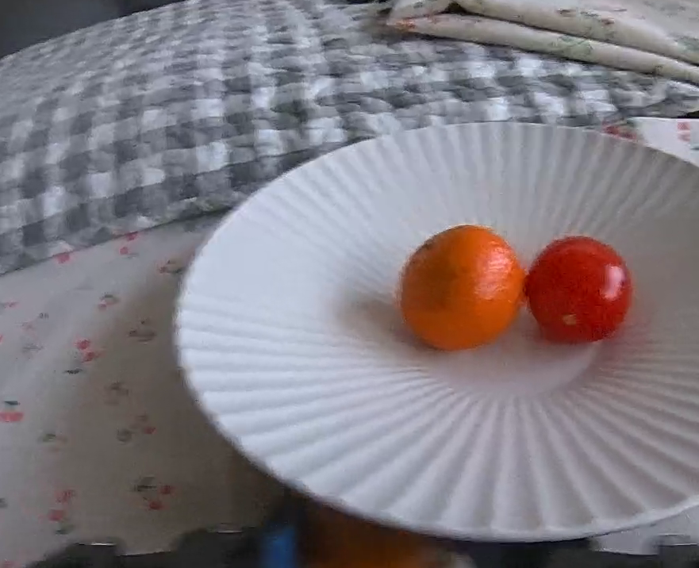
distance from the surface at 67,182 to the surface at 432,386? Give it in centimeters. 23.8 centimeters
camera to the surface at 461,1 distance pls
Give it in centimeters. 32.8 centimeters
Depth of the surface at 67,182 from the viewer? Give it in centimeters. 30.5 centimeters
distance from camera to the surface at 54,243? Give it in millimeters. 300 millimeters
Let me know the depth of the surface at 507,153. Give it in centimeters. 25.6 centimeters
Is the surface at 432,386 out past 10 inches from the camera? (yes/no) no
